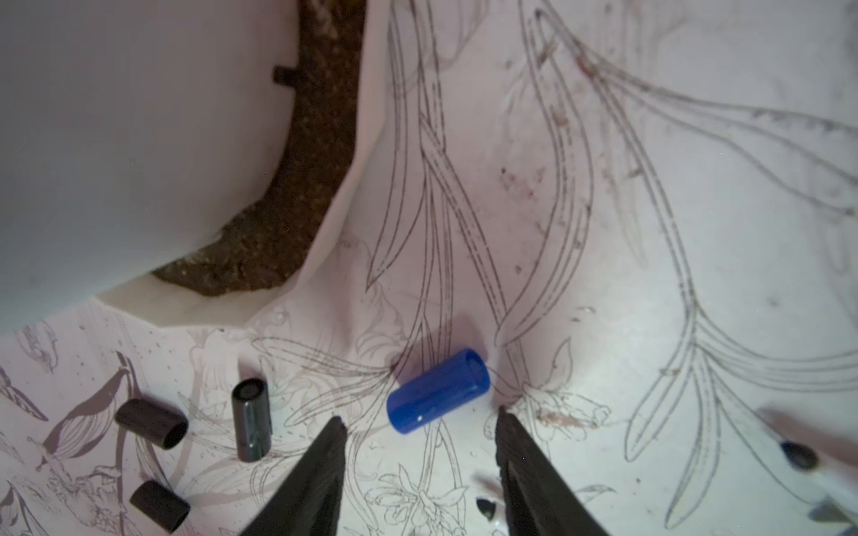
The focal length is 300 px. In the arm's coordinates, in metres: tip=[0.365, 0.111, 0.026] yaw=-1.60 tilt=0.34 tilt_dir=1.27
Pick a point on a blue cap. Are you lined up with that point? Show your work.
Blue cap: at (439, 390)
Where the gripper would land: (421, 422)
Offset right in the picture: about 0.005 m
Offset up in the picture: about 0.011 m
Picture right, in the arm's axes = (cos(yaw), sin(yaw)) = (cos(-1.60), sin(-1.60)) = (-0.029, -1.000)
Picture up, in the arm's axes = (-sin(yaw), cos(yaw)) = (1.000, -0.029)
Move = offset right * picture right + offset up * picture up = 0.005 * (-0.029, -1.000) + 0.011 * (1.000, -0.029) = (0.011, -0.005) m
New position = tip + move = (0.365, 0.111) + (0.011, -0.005) = (0.376, 0.106) m
Distance to move = sqrt(0.011^2 + (-0.005)^2) = 0.012 m
Lined up (within 0.02 m)? 0.012 < 0.02, so yes
